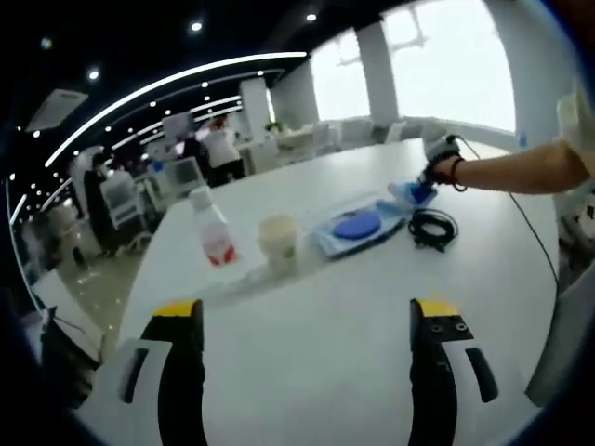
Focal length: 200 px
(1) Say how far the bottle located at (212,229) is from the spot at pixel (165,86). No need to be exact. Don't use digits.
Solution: five hundred nineteen centimetres
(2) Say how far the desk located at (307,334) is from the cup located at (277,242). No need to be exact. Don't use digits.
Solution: fourteen centimetres
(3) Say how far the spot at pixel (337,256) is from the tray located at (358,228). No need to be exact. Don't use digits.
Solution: eight centimetres
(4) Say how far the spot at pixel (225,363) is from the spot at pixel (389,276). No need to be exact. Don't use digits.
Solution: twenty-seven centimetres
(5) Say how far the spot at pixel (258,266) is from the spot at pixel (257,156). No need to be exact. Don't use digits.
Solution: two hundred eighty-four centimetres
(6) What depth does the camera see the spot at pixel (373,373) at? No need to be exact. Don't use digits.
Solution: sixteen centimetres
